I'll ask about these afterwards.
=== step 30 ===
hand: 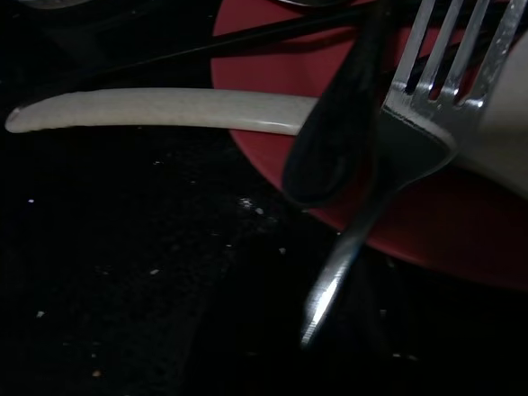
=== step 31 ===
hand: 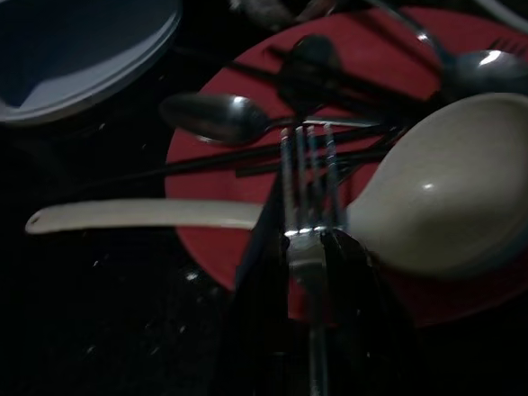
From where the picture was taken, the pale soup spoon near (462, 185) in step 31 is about 12.7 cm away.
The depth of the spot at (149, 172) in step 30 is 15.2 cm.
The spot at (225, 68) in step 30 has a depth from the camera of 13.6 cm.
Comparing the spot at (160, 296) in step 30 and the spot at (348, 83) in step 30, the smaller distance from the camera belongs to the spot at (348, 83) in step 30.
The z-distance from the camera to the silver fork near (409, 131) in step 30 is 10.5 cm.
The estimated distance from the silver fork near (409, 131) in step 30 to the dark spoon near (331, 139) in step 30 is 2.9 cm.
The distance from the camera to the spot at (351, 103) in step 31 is 20.9 cm.
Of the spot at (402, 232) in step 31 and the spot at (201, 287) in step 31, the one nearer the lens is the spot at (402, 232) in step 31.
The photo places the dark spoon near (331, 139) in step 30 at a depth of 9.1 cm.
